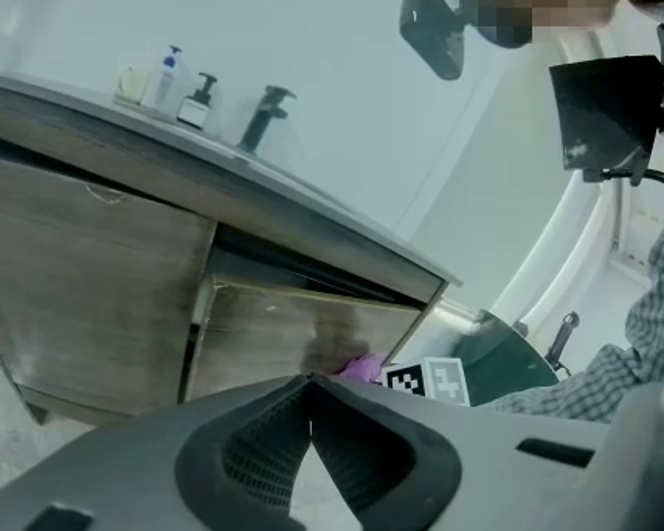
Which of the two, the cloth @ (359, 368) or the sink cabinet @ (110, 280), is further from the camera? The cloth.
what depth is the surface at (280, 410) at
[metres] Approximately 0.082 metres.
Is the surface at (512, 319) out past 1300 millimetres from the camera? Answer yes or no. Yes
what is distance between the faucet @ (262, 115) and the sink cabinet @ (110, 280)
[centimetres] About 49.6 centimetres apart.
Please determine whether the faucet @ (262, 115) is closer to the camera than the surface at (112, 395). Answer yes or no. No
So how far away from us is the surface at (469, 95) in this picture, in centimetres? I'd estimate 73.6 centimetres.
